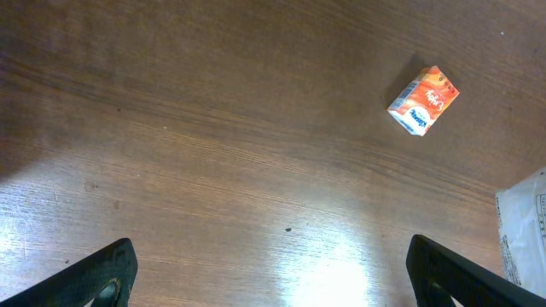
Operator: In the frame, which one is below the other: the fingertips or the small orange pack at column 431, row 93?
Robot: The fingertips appear below the small orange pack at column 431, row 93 in the frame.
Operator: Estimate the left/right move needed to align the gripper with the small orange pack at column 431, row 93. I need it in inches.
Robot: Approximately 7.8 inches right.
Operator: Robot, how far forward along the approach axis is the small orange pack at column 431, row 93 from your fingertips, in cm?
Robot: 27.4 centimetres.
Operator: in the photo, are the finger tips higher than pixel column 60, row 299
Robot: Yes.
